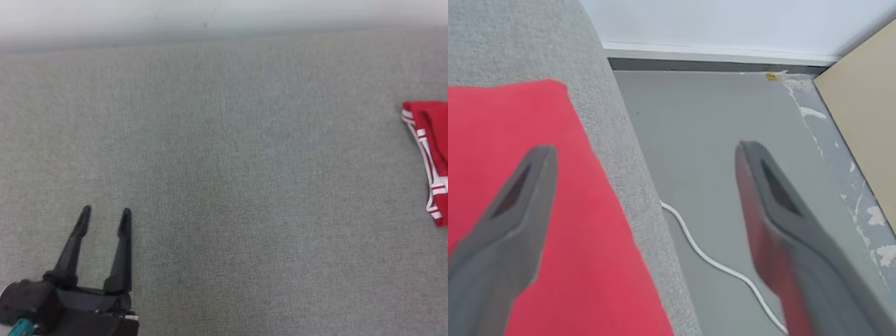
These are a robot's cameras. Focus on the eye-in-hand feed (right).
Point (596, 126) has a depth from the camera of 28.6 cm.
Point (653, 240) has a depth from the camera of 26.6 cm.
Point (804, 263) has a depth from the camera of 7.6 cm.
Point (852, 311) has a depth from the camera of 6.8 cm.
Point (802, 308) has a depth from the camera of 7.3 cm.
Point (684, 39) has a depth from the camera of 66.3 cm.
